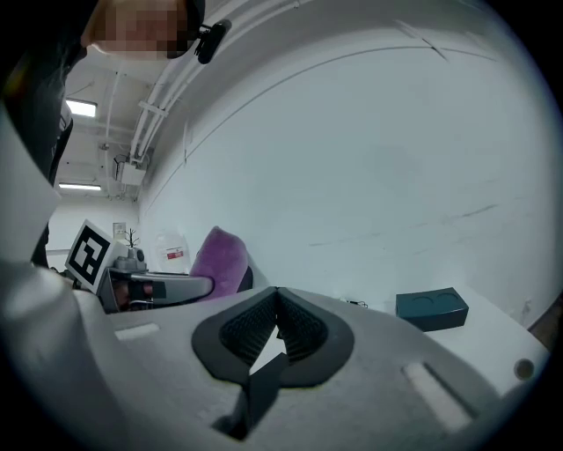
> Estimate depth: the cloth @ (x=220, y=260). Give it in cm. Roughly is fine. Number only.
17
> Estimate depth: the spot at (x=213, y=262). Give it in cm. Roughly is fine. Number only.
17
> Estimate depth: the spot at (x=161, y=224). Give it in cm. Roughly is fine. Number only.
173
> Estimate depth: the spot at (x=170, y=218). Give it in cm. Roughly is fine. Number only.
149
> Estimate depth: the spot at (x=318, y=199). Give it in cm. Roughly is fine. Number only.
59
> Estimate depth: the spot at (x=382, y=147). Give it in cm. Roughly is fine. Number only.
44
